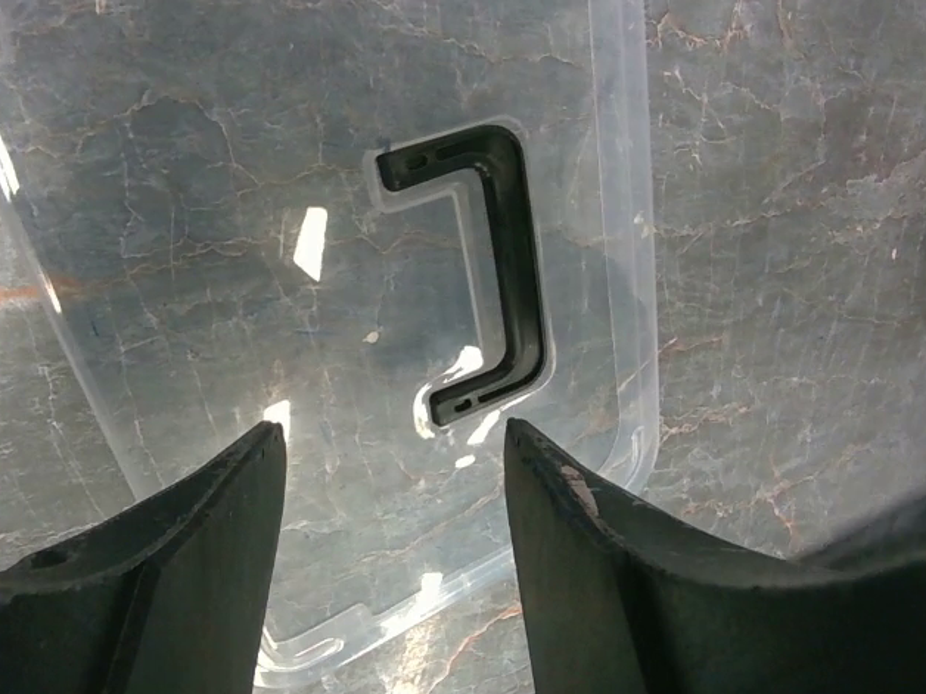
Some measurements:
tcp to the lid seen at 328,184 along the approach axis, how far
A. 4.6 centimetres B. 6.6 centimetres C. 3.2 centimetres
B. 6.6 centimetres
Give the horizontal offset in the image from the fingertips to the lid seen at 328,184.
Left: 1.7 centimetres.
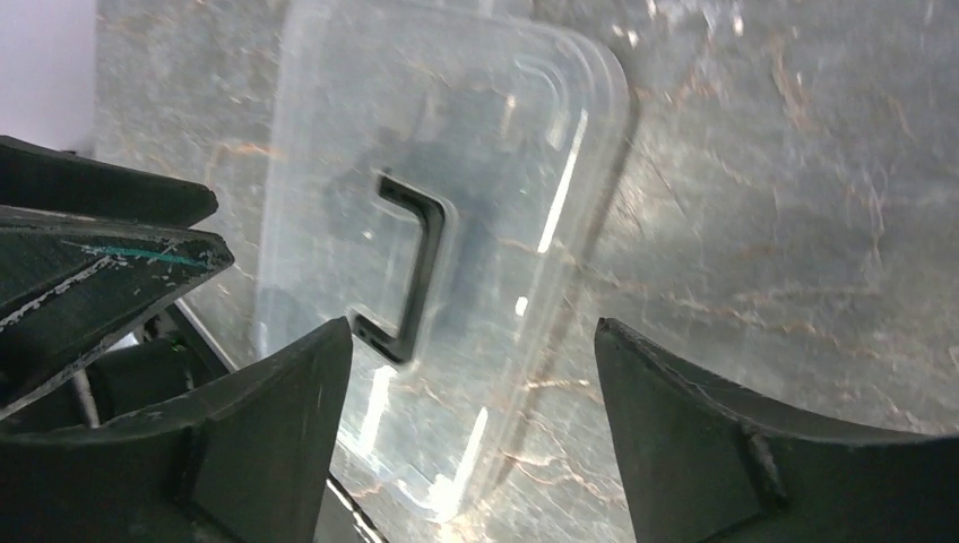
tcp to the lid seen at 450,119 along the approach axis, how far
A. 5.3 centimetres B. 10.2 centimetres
B. 10.2 centimetres
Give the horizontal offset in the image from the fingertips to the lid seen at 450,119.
Left: 1.0 centimetres.
